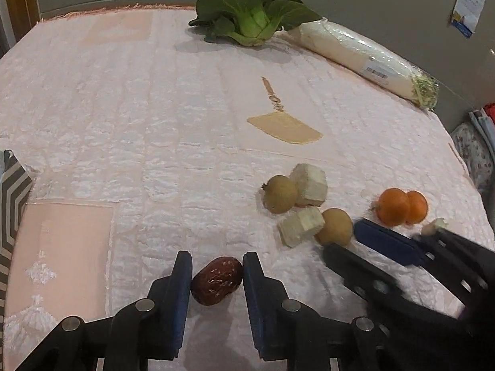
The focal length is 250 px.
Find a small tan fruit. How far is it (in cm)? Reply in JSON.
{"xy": [279, 192], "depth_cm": 15.9}
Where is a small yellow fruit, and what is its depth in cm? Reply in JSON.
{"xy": [337, 230], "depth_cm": 15.0}
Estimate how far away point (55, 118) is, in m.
0.18
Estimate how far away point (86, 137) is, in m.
0.18
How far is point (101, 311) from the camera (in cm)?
12.1
